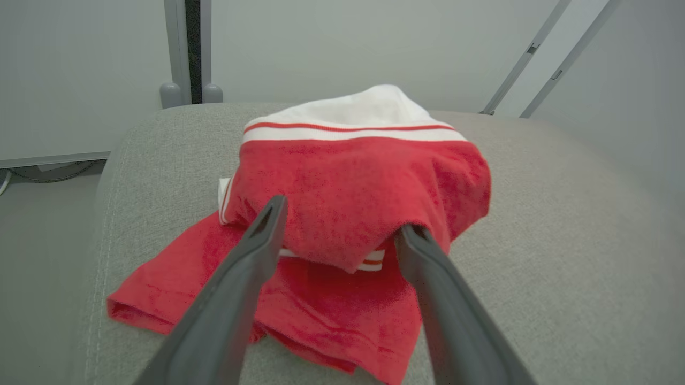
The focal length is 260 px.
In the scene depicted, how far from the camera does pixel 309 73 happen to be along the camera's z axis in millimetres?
640

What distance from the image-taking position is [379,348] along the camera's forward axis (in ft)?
0.431

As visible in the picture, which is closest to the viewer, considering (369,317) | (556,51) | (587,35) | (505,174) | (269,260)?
(269,260)

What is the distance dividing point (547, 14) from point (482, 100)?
330 millimetres

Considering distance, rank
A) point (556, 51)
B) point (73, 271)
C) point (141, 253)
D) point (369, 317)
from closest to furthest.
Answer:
point (369, 317) → point (141, 253) → point (73, 271) → point (556, 51)

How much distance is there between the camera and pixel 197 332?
56mm

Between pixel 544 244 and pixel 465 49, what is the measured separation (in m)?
0.747

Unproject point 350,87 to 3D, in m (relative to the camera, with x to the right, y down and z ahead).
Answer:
(0.029, -0.283, 0.720)

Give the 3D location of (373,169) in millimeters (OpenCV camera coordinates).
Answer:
(15, -9, 117)

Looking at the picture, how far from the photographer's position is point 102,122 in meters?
0.511

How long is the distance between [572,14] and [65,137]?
1396mm

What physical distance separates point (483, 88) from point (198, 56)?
96.0 cm

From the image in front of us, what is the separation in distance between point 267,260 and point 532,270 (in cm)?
25.4

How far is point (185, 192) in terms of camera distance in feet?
0.681

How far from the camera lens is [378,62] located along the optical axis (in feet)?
2.294

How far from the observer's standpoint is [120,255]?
173mm

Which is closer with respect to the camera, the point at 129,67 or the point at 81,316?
the point at 81,316

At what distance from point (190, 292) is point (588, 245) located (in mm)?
395

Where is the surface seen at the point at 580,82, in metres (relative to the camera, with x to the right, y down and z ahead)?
(0.768, -0.346, 0.797)

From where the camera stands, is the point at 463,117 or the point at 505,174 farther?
the point at 463,117

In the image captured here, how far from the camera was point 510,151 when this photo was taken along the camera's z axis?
407 mm

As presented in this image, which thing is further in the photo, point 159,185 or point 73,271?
point 73,271

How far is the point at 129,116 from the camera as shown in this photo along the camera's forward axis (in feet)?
1.736
